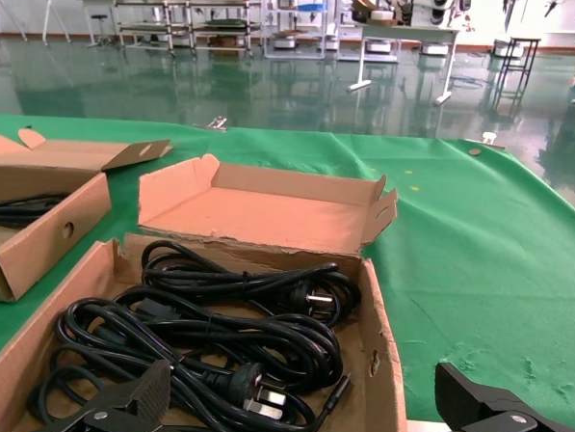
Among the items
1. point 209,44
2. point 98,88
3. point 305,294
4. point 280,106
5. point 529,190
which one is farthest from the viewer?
point 209,44

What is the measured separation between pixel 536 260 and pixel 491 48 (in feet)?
15.373

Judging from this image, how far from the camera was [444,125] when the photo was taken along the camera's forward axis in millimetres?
2751

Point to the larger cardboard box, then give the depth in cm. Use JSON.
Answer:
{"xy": [382, 370], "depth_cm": 23.8}

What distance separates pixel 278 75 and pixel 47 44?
3584mm

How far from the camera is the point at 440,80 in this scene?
366.1 centimetres

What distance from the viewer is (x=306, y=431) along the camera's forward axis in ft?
0.719

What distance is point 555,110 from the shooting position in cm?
305.9

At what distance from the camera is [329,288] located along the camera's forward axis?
32.5 centimetres

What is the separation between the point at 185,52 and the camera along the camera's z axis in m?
4.847

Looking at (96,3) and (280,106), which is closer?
(280,106)

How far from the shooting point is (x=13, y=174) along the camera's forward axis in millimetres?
478

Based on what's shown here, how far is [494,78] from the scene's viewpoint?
3.765 metres

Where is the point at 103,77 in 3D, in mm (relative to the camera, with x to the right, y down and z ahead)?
(-1904, -1431, 3894)

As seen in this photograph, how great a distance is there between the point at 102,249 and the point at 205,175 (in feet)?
0.695

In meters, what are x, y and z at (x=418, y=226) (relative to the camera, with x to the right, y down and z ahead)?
(0.157, 0.012, 0.452)

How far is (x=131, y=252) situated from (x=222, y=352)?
0.146m

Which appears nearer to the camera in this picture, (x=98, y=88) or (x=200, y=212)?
(x=200, y=212)
